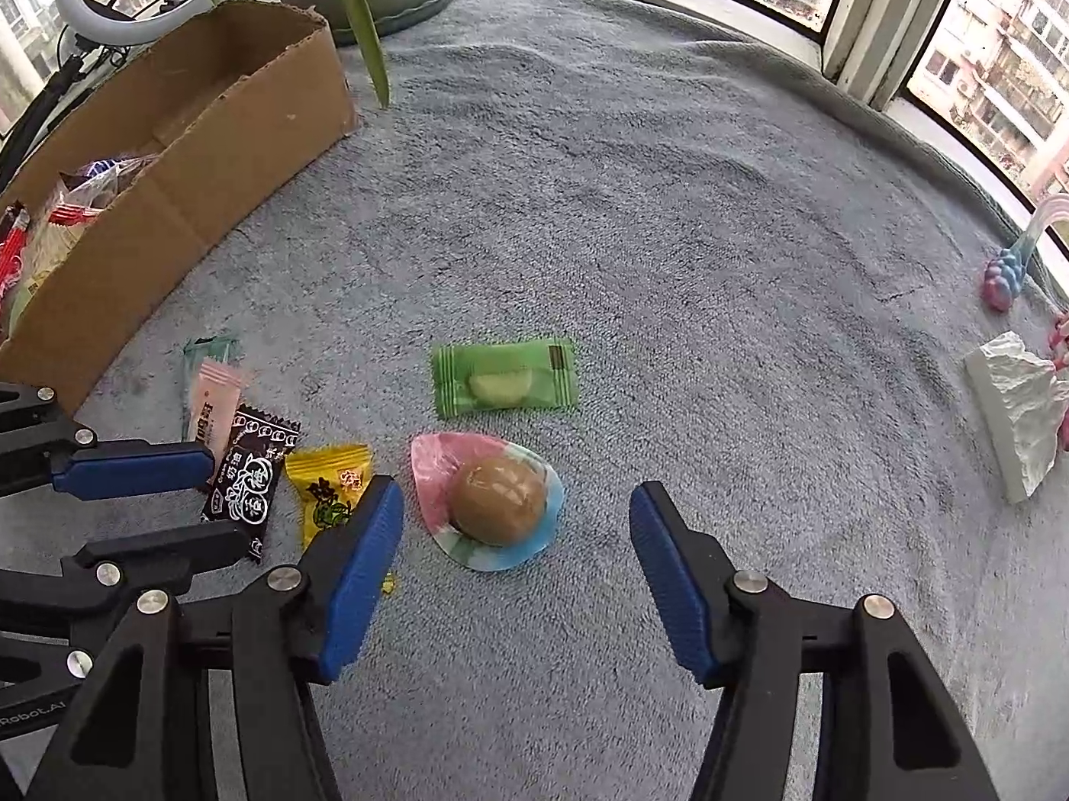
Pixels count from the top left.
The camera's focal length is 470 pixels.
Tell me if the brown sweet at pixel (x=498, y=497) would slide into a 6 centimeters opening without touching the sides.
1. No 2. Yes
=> 2
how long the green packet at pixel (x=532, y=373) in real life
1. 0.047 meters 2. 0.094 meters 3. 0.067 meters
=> 1
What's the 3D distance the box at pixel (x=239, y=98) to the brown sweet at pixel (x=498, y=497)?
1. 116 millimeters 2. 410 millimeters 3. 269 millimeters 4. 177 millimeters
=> 4
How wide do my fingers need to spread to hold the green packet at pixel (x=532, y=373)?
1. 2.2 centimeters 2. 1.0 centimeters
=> 1
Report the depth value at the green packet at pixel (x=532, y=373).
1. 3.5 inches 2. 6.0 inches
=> 2
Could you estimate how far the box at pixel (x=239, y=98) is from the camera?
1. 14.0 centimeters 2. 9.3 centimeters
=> 1
